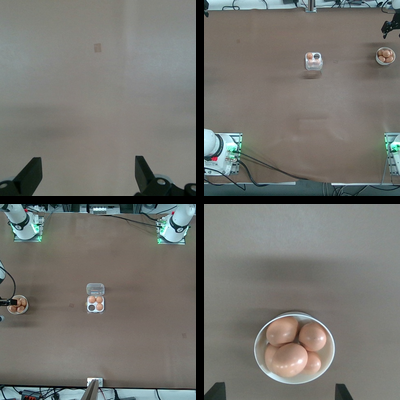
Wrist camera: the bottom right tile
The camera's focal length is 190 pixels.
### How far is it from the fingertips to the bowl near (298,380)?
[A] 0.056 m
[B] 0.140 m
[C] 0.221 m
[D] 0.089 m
[B] 0.140 m

